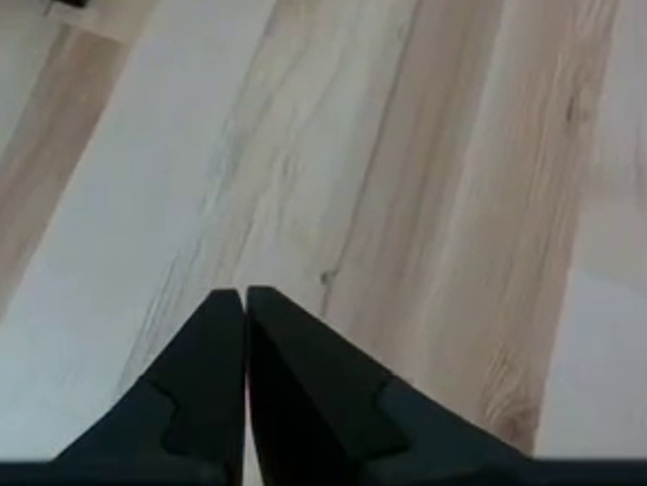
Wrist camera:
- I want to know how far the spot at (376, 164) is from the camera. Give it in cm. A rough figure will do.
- 27 centimeters.
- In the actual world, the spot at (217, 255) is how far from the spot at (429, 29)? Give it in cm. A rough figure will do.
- 13 centimeters.
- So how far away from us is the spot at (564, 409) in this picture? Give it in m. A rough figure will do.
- 0.26 meters.
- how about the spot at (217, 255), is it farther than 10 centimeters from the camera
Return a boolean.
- True
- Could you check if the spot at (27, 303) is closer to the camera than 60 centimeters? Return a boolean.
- True
